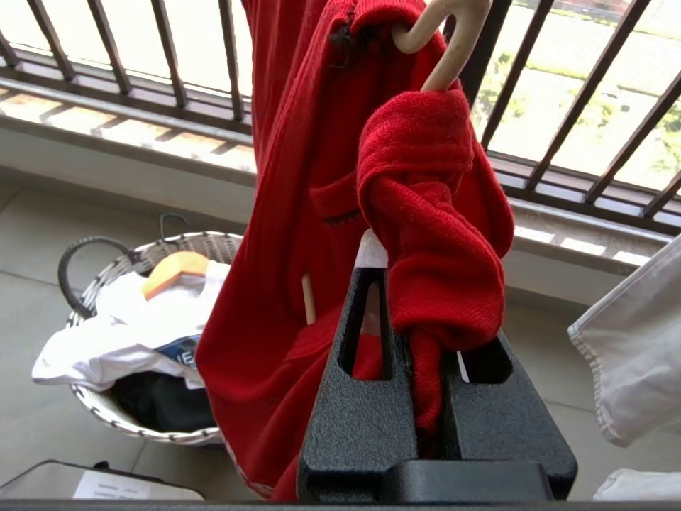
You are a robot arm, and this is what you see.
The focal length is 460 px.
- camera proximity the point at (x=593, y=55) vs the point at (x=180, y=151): point at (x=593, y=55)
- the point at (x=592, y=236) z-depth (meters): 0.908
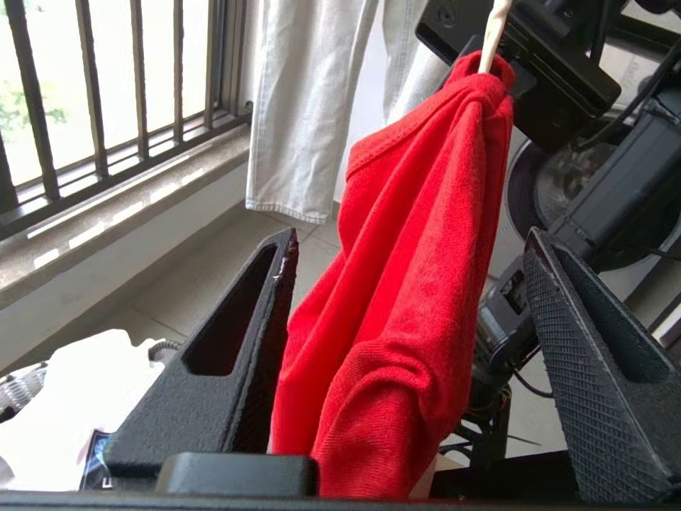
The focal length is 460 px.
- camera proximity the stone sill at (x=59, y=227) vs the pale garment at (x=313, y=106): pale garment
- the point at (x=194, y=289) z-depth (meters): 1.344
